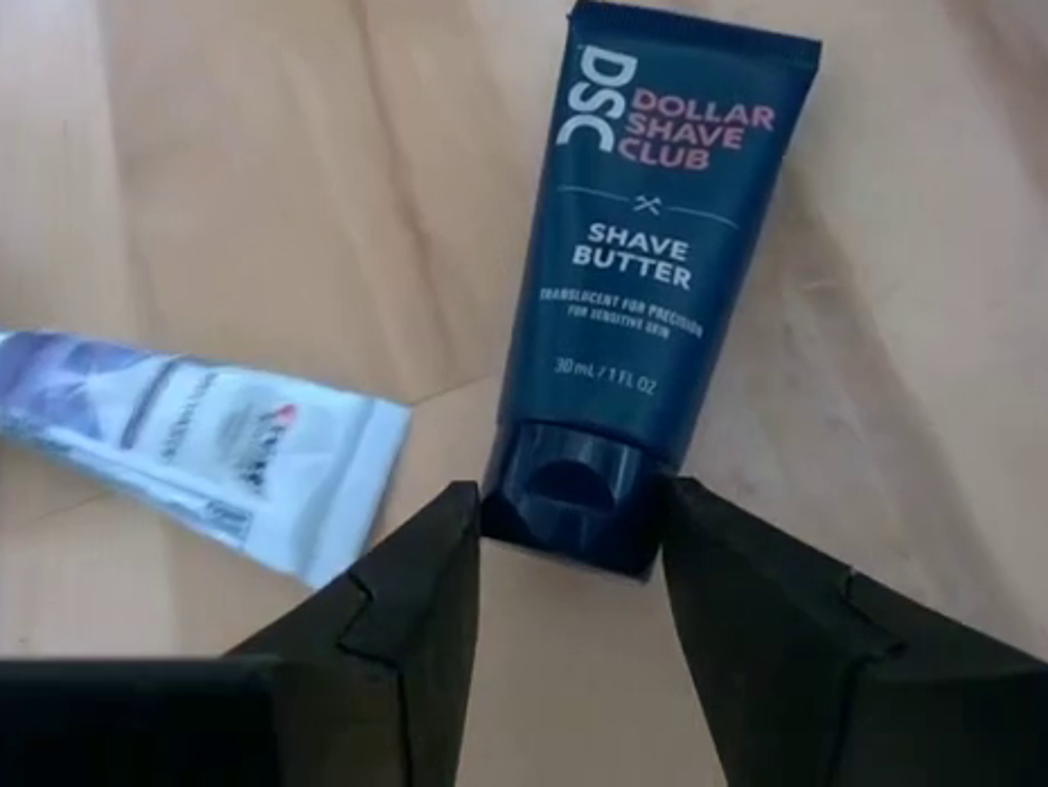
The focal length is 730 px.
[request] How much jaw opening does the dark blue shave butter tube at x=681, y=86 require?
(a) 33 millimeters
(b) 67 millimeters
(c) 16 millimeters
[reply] (a) 33 millimeters
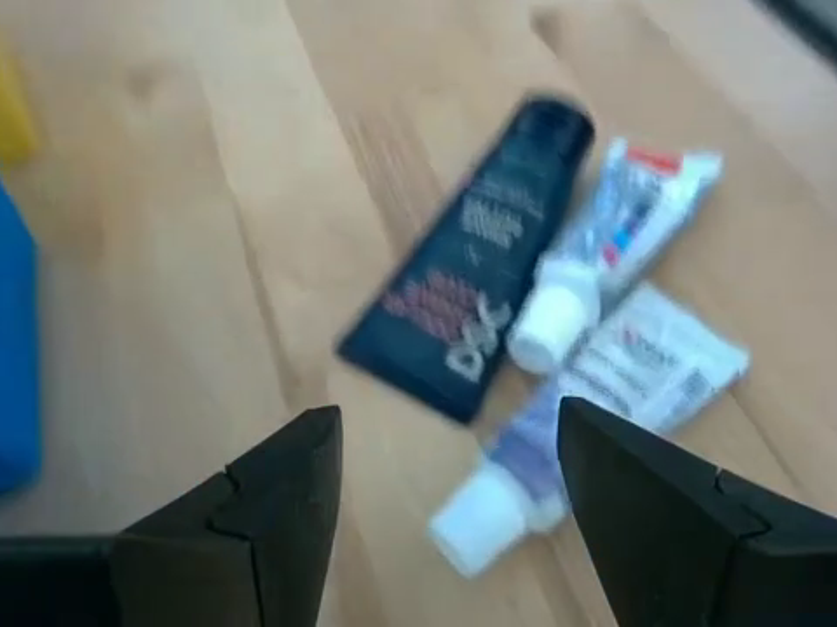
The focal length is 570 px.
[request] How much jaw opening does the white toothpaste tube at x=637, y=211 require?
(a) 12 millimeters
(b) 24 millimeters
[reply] (b) 24 millimeters
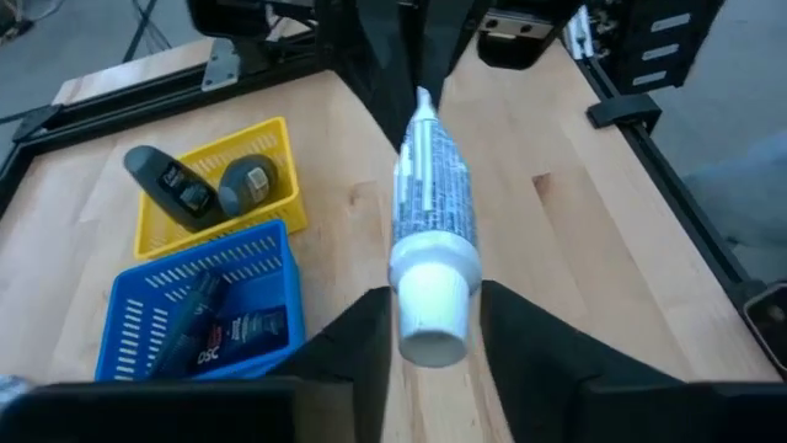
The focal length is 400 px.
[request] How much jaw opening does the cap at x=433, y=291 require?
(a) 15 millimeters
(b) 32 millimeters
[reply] (a) 15 millimeters
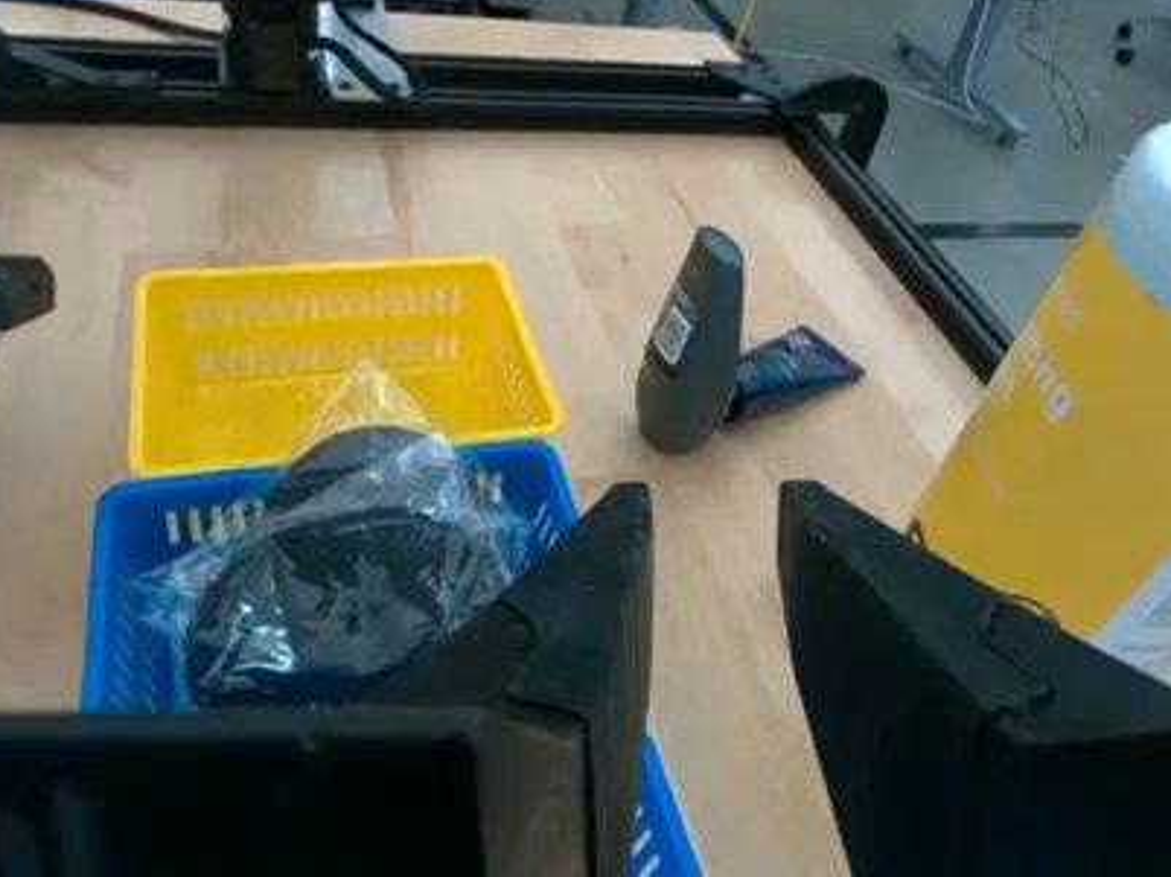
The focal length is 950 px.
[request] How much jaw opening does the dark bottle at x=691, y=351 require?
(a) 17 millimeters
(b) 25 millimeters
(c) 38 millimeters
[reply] (c) 38 millimeters
